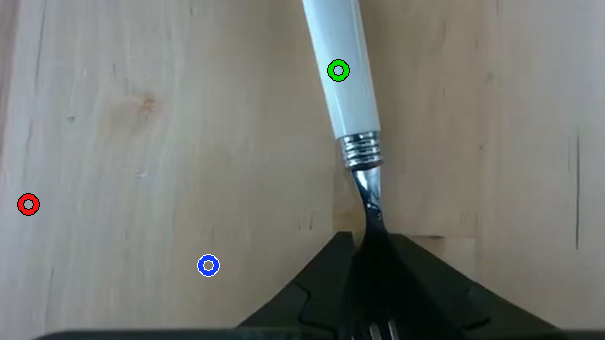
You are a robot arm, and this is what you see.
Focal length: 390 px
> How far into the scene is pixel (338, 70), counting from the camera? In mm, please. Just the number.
89
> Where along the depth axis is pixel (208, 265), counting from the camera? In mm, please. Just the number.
88
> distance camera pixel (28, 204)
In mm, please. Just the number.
92
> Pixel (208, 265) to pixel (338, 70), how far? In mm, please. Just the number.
53
